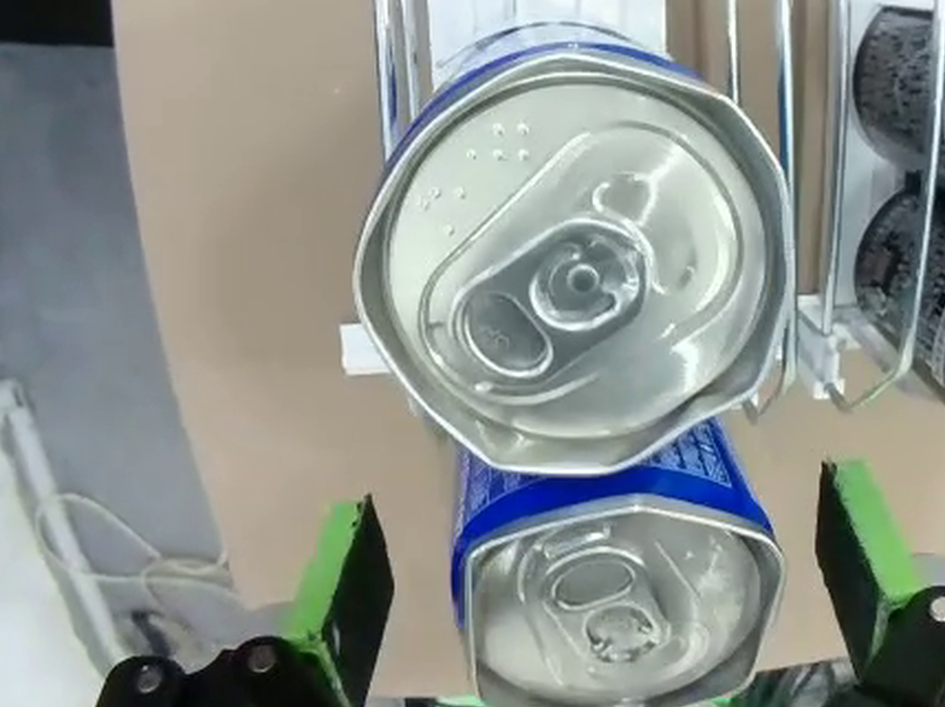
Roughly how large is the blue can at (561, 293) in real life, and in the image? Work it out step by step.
True size: about 4.9 cm
Edges: (468, 448), (693, 77)
Size in the image = sqrt((693 - 468)^2 + (448 - 77)^2) = 434 px
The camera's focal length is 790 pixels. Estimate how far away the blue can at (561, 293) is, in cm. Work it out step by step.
Distance = focal length * true size / size in the image = 790 * 4.9 / 434 = 8.9 cm
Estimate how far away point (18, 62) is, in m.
1.00
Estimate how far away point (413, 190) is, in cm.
8.5
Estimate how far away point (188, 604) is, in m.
1.36
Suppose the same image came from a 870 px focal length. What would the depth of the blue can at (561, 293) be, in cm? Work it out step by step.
Distance = focal length * true size / size in the image = 870 * 4.9 / 434 = 9.8 cm
